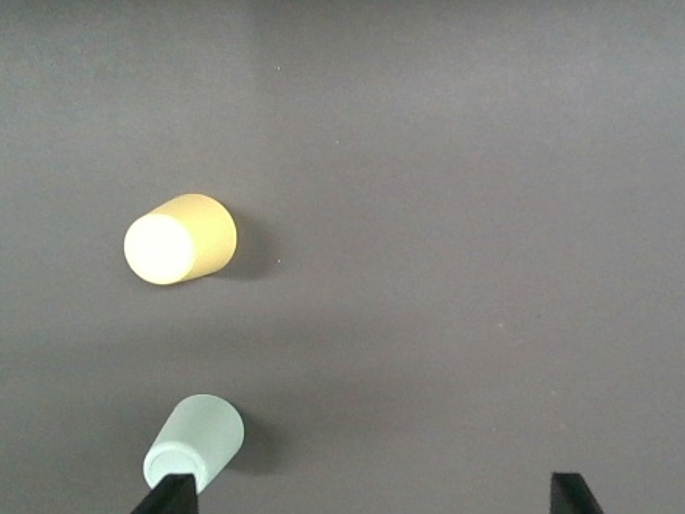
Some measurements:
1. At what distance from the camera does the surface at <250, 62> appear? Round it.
~54 cm
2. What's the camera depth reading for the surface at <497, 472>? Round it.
~59 cm
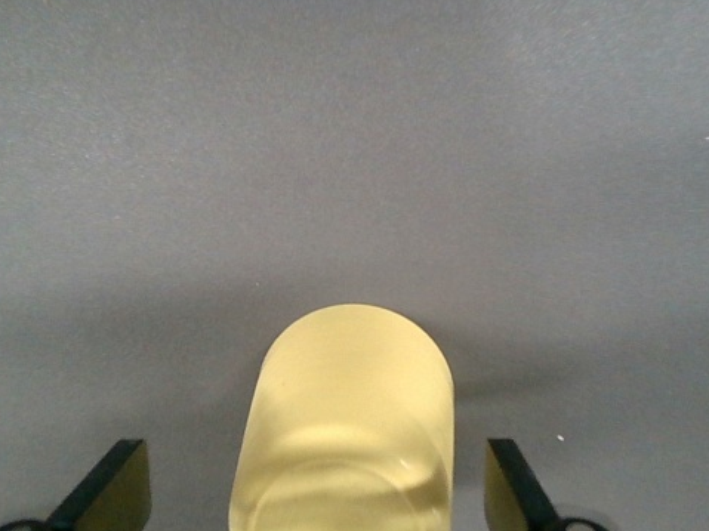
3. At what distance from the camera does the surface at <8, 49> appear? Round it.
~20 cm
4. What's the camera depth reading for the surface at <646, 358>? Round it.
~22 cm
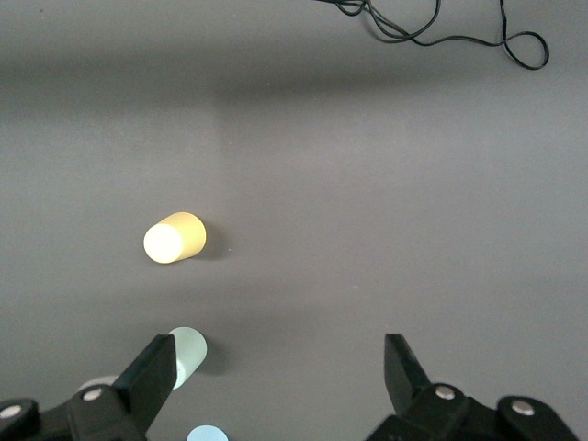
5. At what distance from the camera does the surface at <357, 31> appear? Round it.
~55 cm
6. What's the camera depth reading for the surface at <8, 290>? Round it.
~60 cm
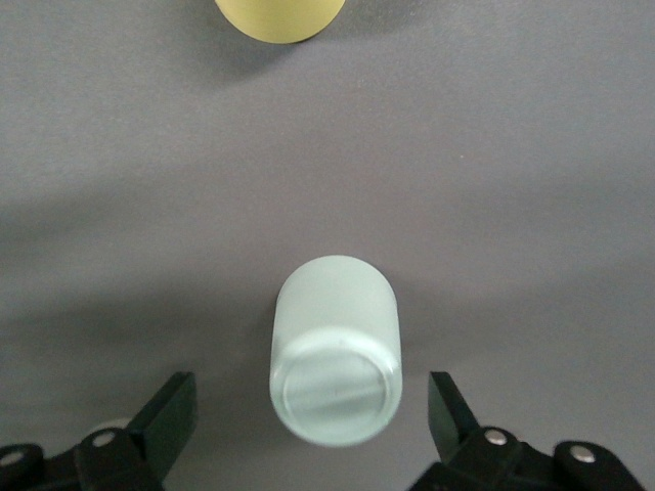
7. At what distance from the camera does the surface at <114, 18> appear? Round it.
~21 cm
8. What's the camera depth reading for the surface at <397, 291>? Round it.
~24 cm
